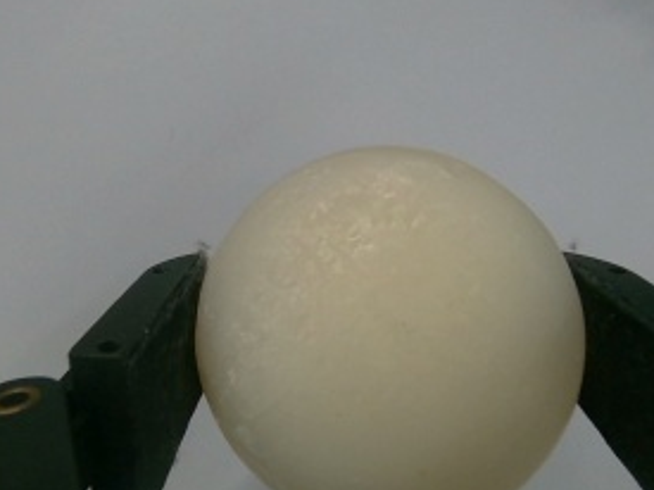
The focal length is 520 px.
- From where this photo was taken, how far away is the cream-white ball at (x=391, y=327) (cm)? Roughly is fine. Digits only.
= 7
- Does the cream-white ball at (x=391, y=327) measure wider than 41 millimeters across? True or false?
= True.
